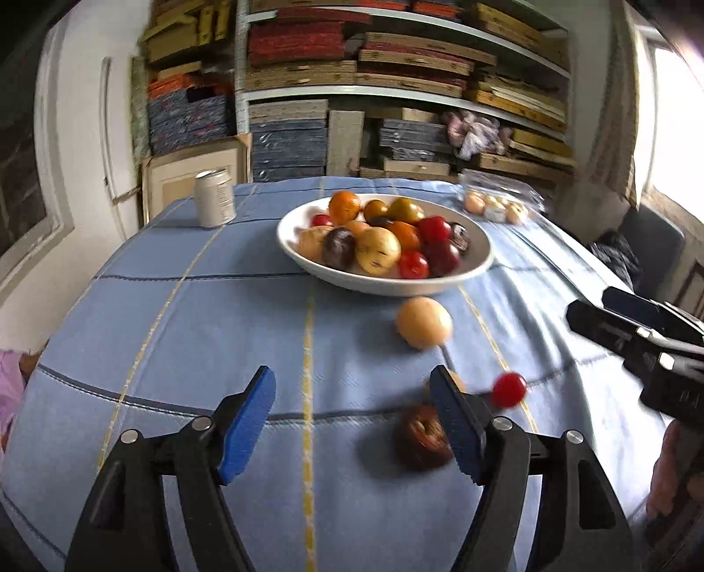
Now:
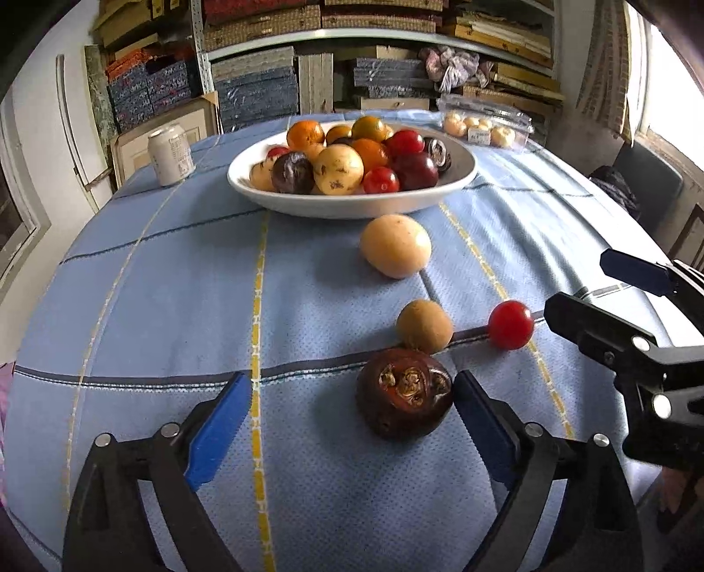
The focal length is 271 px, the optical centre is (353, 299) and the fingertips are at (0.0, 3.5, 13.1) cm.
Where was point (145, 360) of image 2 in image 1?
[196, 392]
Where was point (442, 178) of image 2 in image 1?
[463, 261]
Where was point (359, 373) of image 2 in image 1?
[393, 422]
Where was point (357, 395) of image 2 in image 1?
[392, 439]
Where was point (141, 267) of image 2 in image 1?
[188, 305]
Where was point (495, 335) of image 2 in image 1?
[496, 397]
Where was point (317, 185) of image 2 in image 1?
[358, 261]
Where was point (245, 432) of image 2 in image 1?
[298, 462]
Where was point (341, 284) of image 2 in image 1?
[378, 351]
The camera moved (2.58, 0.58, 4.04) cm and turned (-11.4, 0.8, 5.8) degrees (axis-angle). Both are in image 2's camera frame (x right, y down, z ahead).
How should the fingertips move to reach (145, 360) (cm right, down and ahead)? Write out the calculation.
In image 1: (196, 392)
Lens distortion: too large to triangulate
Depth ~ 13.5 cm
Right of the camera ~ -13.6 cm
Down from the camera ~ 3.9 cm
Offset = (right, down, depth) - fingertips = (-13.6, 3.9, 13.5) - (0.0, 3.5, 13.1) = (-13.6, 0.4, 0.4) cm
Would closing now pinch that exact spot? no
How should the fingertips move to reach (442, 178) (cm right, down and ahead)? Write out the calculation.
In image 1: (463, 261)
Lens distortion: too large to triangulate
Depth ~ 24.2 cm
Right of the camera ~ 9.0 cm
Down from the camera ~ -12.2 cm
Offset = (right, down, depth) - fingertips = (9.0, -12.2, 24.2) - (0.0, 3.5, 13.1) = (9.0, -15.7, 11.1) cm
Would closing now pinch that exact spot? no
